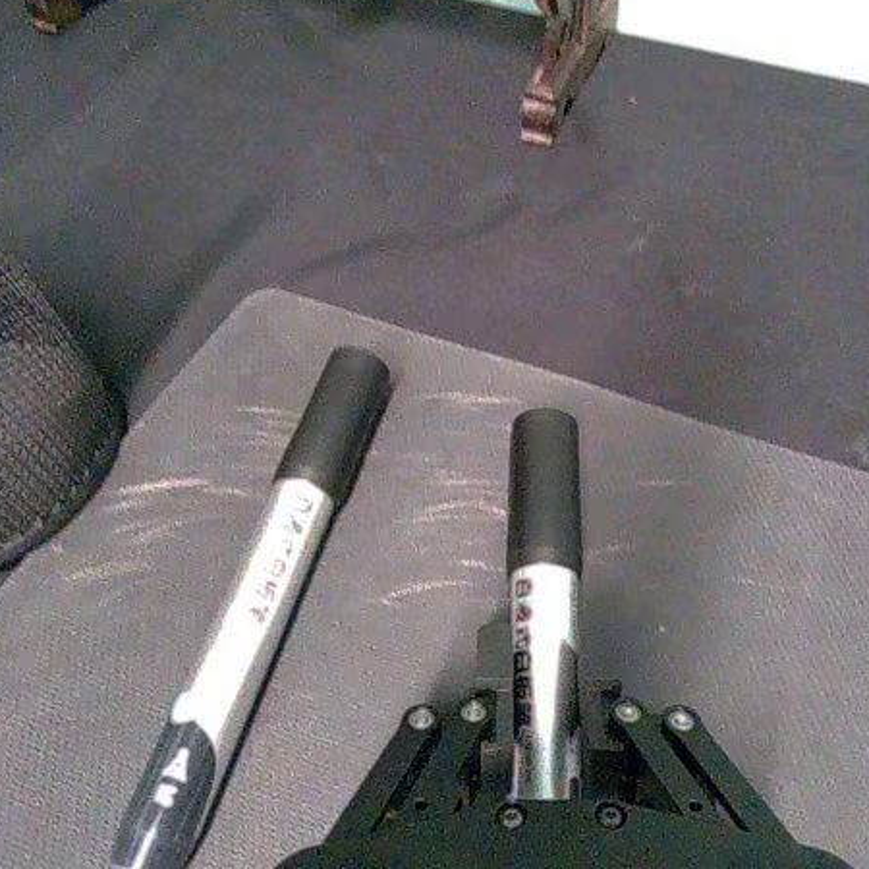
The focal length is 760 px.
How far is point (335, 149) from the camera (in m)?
0.312
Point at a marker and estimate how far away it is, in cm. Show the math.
Position in the image: (323, 458)
Opposite edges: (224, 602), (284, 628)
Apparent span = sqrt((284 - 224)^2 + (628 - 602)^2) = 65 px
Actual span: about 1.6 cm
Distance = focal length * actual span / apparent span = 760 * 1.6 / 65 = 18.7 cm
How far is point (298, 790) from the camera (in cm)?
17.3
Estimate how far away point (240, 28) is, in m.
0.369
